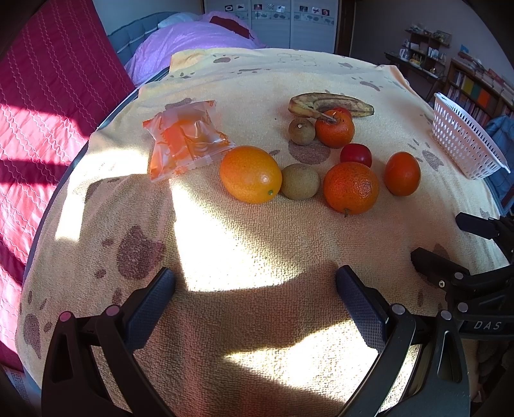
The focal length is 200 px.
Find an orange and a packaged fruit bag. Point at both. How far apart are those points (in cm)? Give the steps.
Orange: pixel (250, 174), depth ≈ 12.0 cm
Packaged fruit bag: pixel (188, 141), depth ≈ 13.3 cm
Gap in the image plane ≈ 5.5 cm
Depth gap = 13.3 - 12.0 = 1.3 cm
Distance = √(gap in the image plane² + depth gap²) = √(5.5² + 1.3²) = 5.7 cm
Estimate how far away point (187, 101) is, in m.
0.243
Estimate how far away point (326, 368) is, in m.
0.077
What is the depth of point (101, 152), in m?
0.189
